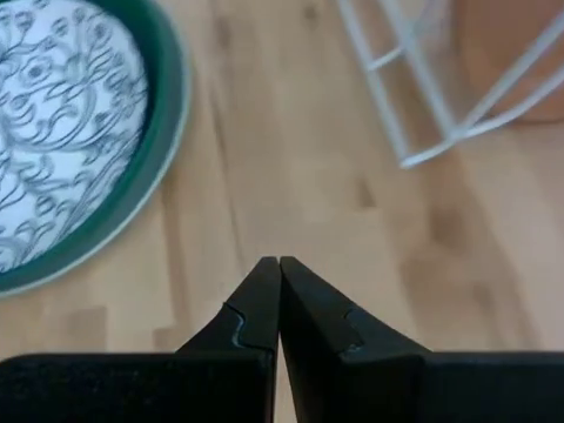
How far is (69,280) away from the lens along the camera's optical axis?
0.234m

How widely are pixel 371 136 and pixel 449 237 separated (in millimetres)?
75

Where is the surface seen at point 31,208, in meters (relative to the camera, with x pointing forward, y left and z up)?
(0.236, 0.163, 0.002)

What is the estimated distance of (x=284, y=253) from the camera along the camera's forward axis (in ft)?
0.742

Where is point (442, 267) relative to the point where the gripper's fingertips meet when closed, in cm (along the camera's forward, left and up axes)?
(10.5, -8.4, -1.3)

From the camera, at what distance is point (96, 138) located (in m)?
0.243

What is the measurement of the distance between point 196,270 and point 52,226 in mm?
96

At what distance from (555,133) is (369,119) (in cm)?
10.4

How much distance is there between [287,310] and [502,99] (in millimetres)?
212

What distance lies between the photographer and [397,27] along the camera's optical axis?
0.264 m

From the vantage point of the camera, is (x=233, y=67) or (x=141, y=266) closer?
(x=141, y=266)

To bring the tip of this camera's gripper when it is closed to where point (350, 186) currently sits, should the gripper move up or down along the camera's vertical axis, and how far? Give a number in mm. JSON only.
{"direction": "up", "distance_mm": 33}

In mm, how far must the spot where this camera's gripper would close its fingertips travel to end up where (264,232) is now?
123

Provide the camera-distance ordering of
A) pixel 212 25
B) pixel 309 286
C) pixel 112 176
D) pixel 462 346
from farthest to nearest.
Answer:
pixel 212 25 > pixel 112 176 > pixel 462 346 > pixel 309 286

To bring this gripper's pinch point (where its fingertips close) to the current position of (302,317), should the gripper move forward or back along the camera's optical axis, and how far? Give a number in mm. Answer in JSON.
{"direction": "back", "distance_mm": 33}

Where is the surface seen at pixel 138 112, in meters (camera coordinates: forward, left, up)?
(0.236, 0.092, 0.063)

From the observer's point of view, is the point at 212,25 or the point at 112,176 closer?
the point at 112,176

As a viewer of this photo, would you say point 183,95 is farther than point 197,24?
No

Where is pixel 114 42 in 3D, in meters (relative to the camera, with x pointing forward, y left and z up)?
(0.257, 0.117, 0.118)

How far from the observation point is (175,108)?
23.5 cm

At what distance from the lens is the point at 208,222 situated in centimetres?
23.7

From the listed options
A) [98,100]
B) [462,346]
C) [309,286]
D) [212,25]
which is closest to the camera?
[309,286]

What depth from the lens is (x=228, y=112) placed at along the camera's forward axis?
0.260 meters

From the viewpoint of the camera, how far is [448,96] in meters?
0.244

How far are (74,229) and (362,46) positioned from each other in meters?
0.218

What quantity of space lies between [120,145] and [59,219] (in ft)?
0.198

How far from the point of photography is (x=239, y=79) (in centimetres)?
26.8
